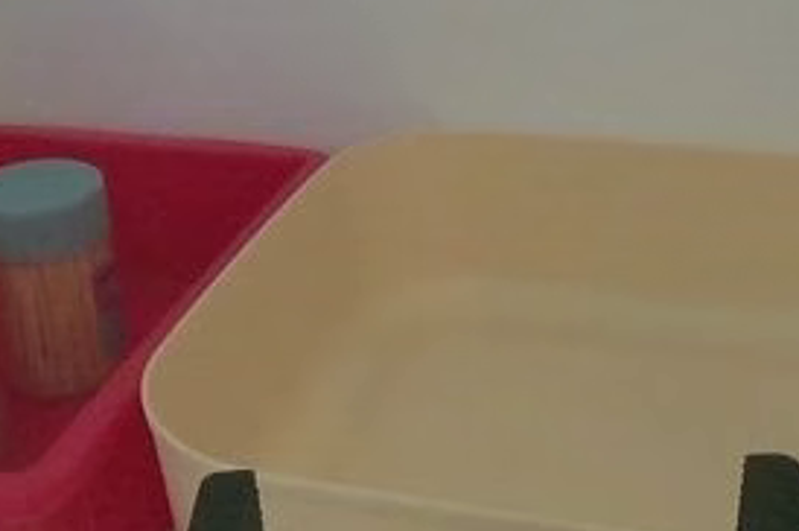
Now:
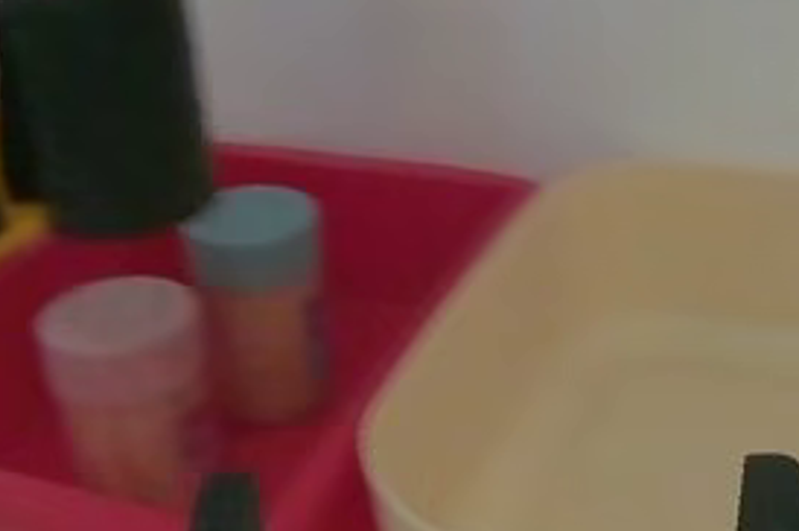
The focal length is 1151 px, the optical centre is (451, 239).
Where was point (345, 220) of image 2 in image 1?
[129, 190]
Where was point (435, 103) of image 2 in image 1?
[231, 72]
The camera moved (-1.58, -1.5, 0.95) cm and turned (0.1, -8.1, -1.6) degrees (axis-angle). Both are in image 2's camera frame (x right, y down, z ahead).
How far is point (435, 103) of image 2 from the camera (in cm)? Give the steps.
In image 1: (231, 72)
Lens distortion: small
With the camera's turn undone = (231, 72) rotated by (-0.1, 8.1, 1.6) degrees = (401, 73)
Shift in x = 401 - 435 = -34 px
Pixels from centre = 401 - 451 = -50 px
Depth = (focal length * move right - pixels from centre * move ahead) / shift = (1151 * (-1.58) - (-50) * 0.95) / (-34) = (-1818.58 - (-47.5)) / (-34) = -1771.08 / (-34) = 52.1 cm
